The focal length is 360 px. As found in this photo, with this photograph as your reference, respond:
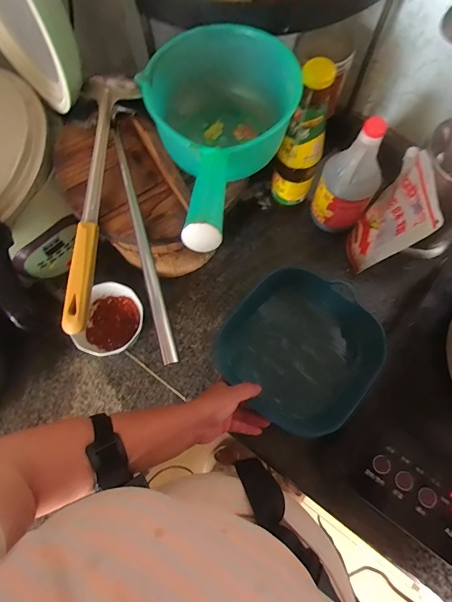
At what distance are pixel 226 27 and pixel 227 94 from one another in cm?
7.3

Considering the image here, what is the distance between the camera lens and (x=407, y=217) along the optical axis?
0.513m

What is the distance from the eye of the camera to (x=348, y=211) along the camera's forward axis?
22.57 inches

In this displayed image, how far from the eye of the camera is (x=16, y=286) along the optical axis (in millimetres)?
635

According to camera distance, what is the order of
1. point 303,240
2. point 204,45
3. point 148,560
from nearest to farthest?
1. point 148,560
2. point 204,45
3. point 303,240

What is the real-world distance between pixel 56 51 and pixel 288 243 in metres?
0.441

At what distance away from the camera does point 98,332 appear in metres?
0.603

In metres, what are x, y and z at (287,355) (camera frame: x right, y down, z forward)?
(0.094, 0.085, 0.551)

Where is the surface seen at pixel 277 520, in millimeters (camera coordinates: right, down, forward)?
(47, 201, 326)

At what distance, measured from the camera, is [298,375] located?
0.549m

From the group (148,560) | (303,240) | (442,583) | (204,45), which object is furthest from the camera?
(303,240)

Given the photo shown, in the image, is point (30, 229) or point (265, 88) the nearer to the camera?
point (265, 88)

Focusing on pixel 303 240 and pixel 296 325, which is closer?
pixel 296 325

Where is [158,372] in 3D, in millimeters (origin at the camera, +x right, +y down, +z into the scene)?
(-113, 120, 592)

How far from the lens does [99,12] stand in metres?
0.622

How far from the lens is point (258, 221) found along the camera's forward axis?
672mm

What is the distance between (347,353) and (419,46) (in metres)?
0.475

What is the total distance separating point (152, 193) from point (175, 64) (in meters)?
0.147

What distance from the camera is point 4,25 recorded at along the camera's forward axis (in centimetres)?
52.5

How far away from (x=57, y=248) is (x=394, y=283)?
22.29 inches

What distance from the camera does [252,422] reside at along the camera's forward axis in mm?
505

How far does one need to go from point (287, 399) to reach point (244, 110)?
1.348 feet

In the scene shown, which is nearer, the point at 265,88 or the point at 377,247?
the point at 265,88
